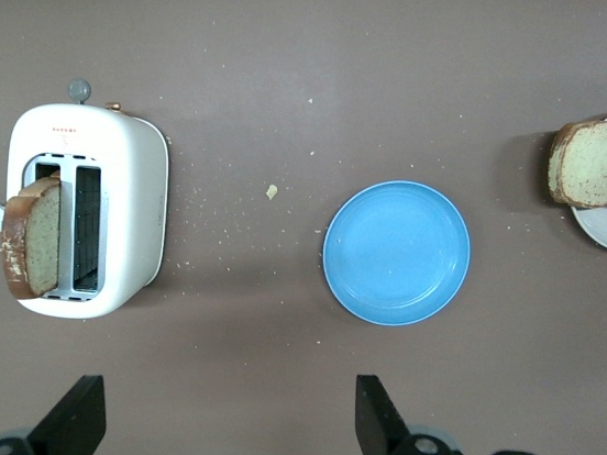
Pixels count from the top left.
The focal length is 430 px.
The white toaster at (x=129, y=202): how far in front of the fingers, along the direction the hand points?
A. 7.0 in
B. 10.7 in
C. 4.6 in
B.

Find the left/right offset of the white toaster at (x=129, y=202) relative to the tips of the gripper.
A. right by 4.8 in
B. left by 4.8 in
B.

